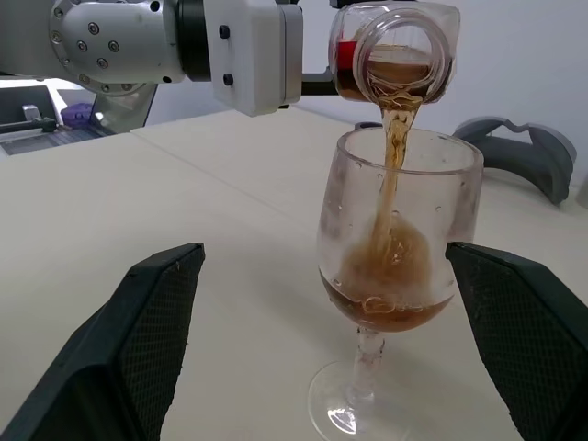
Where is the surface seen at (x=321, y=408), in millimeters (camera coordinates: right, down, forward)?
(22, 128, 242)

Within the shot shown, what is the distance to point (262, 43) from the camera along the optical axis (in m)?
0.16

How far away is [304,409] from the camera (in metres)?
0.24

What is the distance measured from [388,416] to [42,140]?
1136 millimetres

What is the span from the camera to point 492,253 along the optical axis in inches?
3.37

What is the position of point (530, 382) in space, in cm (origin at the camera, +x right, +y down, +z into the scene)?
(4.6, 3.1, 6.8)

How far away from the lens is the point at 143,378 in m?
0.06

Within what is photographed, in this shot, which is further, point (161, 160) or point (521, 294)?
point (161, 160)

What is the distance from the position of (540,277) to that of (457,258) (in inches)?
1.11

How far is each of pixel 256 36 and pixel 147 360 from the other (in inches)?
5.37

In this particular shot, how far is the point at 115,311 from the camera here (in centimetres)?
6.4

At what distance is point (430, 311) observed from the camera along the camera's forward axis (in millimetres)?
158

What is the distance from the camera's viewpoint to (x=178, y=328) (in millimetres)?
80

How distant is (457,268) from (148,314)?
3.15 inches

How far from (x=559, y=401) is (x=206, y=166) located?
0.57 metres

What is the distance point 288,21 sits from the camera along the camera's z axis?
0.16 m

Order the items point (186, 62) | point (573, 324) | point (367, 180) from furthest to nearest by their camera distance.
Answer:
point (186, 62)
point (367, 180)
point (573, 324)

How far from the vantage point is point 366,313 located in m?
0.16

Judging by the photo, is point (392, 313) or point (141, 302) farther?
point (392, 313)

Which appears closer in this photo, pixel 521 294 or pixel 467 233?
pixel 521 294

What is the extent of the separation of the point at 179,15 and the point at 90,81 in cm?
7.3

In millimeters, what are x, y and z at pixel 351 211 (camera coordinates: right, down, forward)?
(26, -3, 149)

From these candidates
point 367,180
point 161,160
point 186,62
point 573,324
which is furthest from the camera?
point 161,160
